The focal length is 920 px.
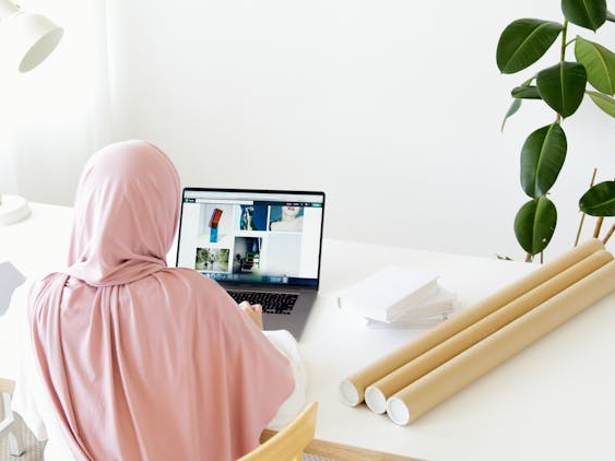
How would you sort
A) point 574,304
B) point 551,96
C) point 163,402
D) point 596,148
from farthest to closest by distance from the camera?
point 596,148 → point 551,96 → point 574,304 → point 163,402

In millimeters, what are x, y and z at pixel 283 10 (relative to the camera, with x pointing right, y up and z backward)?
(-89, 814, -3384)

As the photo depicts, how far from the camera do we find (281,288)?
2.23 m

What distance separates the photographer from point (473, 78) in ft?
10.7

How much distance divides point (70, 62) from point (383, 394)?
7.45 feet

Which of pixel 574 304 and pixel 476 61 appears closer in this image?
pixel 574 304

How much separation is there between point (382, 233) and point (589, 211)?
3.50 feet

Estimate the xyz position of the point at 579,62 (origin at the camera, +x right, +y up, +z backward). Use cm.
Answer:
(82, 50, -278)

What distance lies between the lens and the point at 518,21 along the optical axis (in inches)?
106

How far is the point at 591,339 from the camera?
2013 millimetres

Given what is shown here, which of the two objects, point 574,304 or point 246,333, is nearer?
point 246,333

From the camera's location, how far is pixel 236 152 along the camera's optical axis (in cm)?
372

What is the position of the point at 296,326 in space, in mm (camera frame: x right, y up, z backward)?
(-25, -217, -2075)

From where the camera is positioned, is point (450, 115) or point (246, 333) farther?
point (450, 115)

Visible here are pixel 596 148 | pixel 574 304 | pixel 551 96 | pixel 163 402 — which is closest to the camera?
pixel 163 402

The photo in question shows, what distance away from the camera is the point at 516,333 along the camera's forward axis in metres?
1.95

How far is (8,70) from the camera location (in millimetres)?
3203

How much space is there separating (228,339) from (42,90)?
6.95ft

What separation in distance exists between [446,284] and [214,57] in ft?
5.57

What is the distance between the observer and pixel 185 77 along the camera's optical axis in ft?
12.0

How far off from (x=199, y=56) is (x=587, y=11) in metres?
1.58

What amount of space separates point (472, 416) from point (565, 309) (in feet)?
1.43

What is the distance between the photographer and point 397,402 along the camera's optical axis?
1737 millimetres
